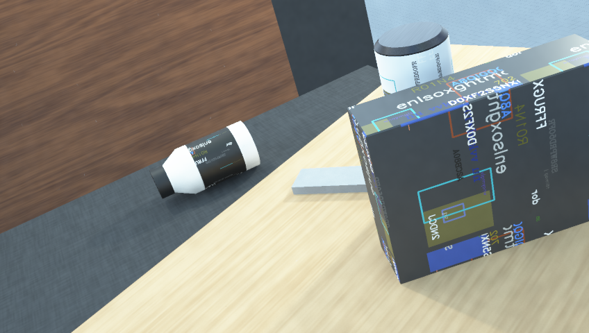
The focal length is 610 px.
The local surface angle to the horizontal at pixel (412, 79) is 90°.
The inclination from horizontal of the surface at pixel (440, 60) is 90°.
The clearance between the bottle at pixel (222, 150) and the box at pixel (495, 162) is 0.180 meters.
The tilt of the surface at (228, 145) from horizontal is 49°.
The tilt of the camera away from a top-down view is 61°.
